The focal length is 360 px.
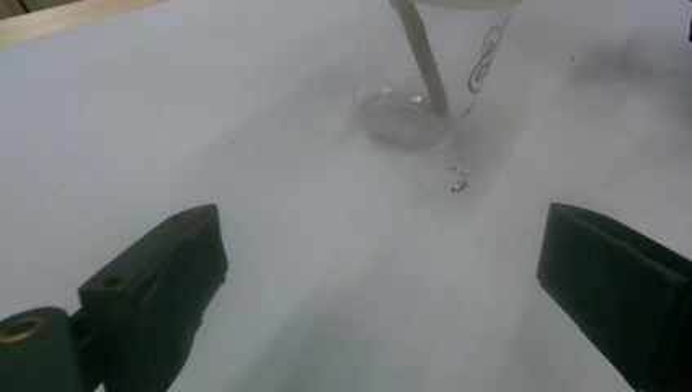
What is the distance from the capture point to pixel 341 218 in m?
0.176

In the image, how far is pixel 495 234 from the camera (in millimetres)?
175

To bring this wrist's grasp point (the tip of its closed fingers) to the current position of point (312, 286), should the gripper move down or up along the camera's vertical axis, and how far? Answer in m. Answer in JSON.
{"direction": "down", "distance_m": 0.031}

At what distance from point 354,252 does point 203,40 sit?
22.1 centimetres

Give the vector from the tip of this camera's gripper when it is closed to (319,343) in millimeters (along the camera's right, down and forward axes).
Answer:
(-20, 50, 24)

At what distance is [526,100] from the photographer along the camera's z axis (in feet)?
0.829

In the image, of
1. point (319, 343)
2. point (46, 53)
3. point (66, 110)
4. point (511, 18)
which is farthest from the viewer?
point (511, 18)

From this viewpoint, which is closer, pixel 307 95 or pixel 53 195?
pixel 53 195

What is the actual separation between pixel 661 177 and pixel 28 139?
36.8 cm

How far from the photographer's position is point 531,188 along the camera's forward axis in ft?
0.647

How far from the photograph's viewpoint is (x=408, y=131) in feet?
0.730

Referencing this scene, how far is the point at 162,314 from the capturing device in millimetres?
66

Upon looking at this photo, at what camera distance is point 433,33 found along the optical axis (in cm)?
19.5

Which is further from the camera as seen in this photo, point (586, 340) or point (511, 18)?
point (511, 18)

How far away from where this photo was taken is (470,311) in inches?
5.87

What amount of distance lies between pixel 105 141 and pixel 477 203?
0.690 ft

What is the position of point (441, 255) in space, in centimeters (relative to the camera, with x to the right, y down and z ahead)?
(4.5, 2.8, 16.6)

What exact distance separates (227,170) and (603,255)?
0.169 metres

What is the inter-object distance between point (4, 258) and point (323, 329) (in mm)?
141

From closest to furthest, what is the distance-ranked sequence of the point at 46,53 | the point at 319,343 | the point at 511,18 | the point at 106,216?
1. the point at 319,343
2. the point at 106,216
3. the point at 46,53
4. the point at 511,18

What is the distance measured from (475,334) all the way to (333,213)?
0.083 metres

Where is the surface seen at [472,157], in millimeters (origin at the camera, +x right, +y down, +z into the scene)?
(75, -23, 211)

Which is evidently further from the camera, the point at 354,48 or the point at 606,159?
the point at 354,48

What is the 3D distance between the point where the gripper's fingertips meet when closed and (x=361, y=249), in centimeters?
5.5

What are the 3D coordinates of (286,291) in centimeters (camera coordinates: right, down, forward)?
(-2.5, 4.0, 15.0)

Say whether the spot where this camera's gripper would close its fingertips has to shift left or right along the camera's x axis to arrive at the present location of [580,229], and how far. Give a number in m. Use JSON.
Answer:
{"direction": "right", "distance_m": 0.042}

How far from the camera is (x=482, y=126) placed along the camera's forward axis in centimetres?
23.0
